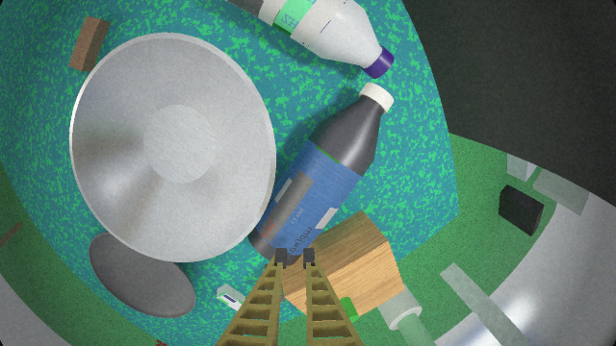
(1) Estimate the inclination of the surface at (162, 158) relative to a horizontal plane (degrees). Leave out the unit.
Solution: 0
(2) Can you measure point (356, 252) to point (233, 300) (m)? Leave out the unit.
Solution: 0.179
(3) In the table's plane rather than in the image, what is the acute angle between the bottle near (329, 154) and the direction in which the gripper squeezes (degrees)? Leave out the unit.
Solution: 54
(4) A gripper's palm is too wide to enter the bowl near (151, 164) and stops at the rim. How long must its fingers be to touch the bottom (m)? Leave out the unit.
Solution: 0.058
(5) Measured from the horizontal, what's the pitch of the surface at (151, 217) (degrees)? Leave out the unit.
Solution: 49
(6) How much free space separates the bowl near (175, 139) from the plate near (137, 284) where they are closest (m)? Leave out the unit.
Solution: 0.048
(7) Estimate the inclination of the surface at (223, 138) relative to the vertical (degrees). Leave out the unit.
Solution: 44
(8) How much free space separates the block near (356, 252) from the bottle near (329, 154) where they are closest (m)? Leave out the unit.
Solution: 0.017
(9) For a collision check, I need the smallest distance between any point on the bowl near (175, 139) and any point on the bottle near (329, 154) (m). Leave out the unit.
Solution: 0.018
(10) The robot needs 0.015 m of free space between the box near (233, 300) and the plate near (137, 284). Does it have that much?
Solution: yes
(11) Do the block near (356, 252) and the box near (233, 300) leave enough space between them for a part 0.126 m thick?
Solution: no
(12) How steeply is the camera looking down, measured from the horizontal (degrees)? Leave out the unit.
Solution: 66
